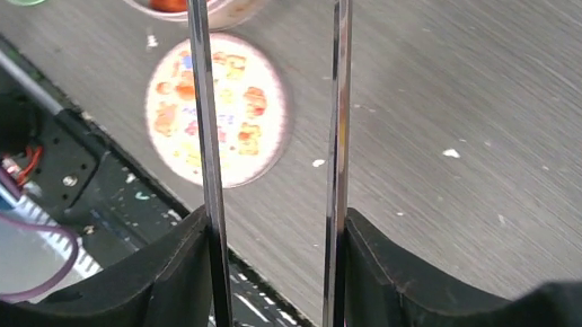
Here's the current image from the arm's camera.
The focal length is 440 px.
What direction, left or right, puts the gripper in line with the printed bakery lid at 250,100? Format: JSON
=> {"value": "left"}
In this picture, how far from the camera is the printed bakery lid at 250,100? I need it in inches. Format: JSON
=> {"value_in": 14.6}
